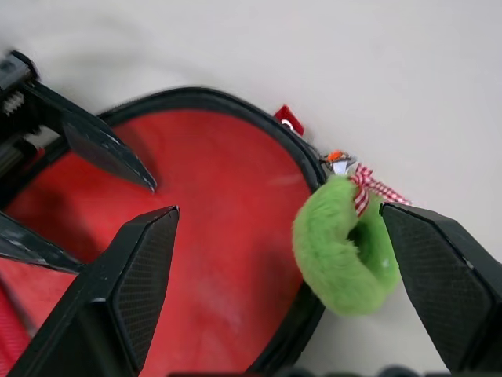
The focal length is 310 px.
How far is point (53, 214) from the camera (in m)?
0.160
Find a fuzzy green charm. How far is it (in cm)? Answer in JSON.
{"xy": [343, 253], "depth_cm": 11.1}
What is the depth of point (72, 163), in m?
0.169
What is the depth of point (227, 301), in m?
0.138
